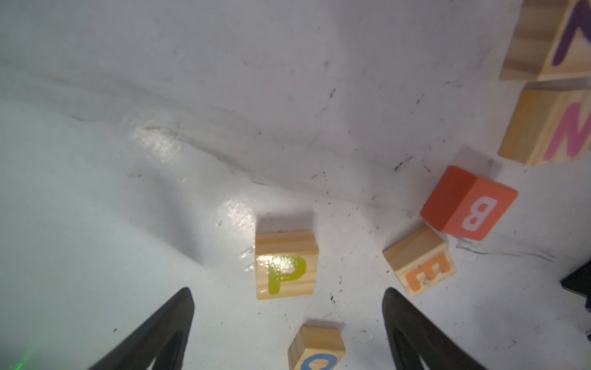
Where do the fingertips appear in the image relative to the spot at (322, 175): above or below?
In the image, the fingertips are below the spot at (322, 175).
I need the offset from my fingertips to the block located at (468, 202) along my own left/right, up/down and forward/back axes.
Move 8.3 cm right, 3.7 cm up and 2.0 cm forward.
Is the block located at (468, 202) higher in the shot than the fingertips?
Yes.
